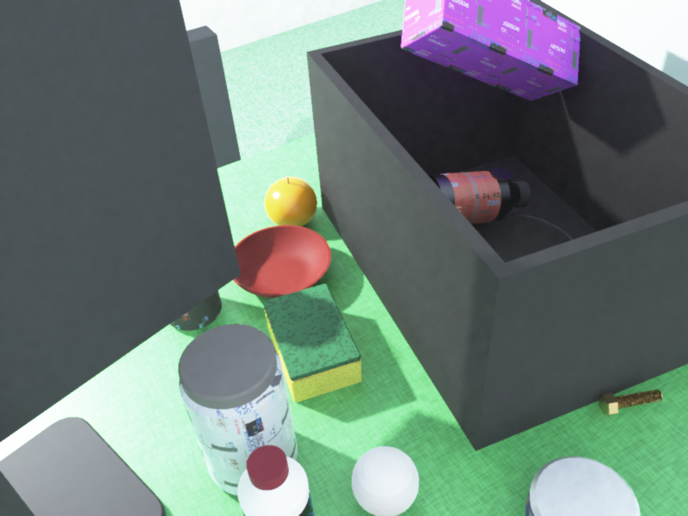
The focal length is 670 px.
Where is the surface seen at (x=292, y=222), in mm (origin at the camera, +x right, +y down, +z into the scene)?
(-64, -44, 833)

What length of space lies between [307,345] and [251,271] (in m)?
0.17

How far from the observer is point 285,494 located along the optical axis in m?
0.49

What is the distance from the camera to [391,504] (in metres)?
0.54

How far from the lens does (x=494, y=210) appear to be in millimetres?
732

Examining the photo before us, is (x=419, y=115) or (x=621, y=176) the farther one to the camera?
(x=419, y=115)

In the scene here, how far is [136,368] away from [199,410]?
0.23 meters

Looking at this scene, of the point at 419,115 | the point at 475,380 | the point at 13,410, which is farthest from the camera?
the point at 419,115

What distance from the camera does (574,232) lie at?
822 mm

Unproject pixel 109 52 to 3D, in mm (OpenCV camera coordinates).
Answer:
(-151, -132, 431)

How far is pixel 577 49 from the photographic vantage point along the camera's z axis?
74.2 centimetres

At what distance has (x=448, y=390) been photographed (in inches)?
24.91

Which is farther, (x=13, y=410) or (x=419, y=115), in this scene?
(x=419, y=115)

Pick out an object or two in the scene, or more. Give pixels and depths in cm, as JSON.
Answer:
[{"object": "bowl", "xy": [281, 261], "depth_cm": 81.3}, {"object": "box", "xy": [496, 43], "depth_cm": 67.6}, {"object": "bolt", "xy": [628, 401], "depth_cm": 62.8}, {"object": "ball", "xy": [384, 482], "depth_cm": 53.8}]

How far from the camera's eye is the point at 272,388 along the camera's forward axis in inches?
20.55

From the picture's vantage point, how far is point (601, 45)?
71.8 centimetres

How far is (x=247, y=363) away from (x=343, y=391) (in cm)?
17.6

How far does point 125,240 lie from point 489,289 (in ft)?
0.90
